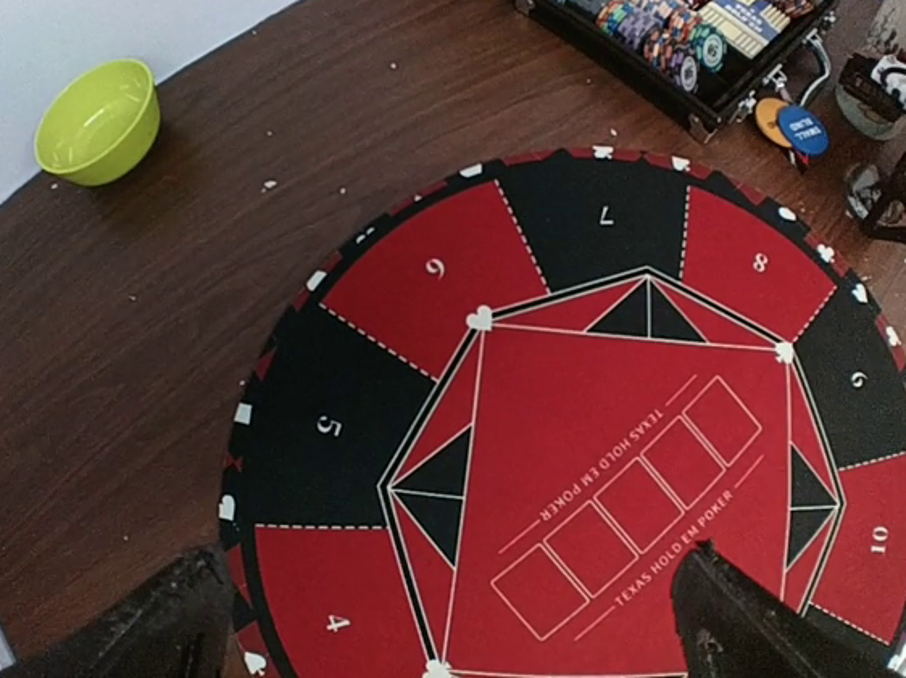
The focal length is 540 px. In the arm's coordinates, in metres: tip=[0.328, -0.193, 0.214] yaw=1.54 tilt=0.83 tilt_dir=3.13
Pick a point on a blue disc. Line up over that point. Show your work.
Blue disc: at (805, 131)
Going straight down, the gripper lands at: (464, 543)
Offset right in the image ~ 0.277 m
Offset up in the image ~ 0.280 m
Image right, in the arm's axes = (cos(yaw), sin(yaw)) = (cos(1.54), sin(1.54)) = (0.031, 1.000)
Image up, in the arm's axes = (-sin(yaw), cos(yaw)) = (-1.000, 0.031)
Move = offset right * image right + offset up * image up = 0.277 * (0.031, 1.000) + 0.280 * (-1.000, 0.031) = (-0.271, 0.286) m
New position = tip + move = (0.328, -0.193) + (-0.271, 0.286) = (0.057, 0.093) m
Length of the move = sqrt((-0.271)**2 + 0.286**2) = 0.394 m
Lined up to begin with (within 0.02 m)? 0.394 >= 0.02, so no
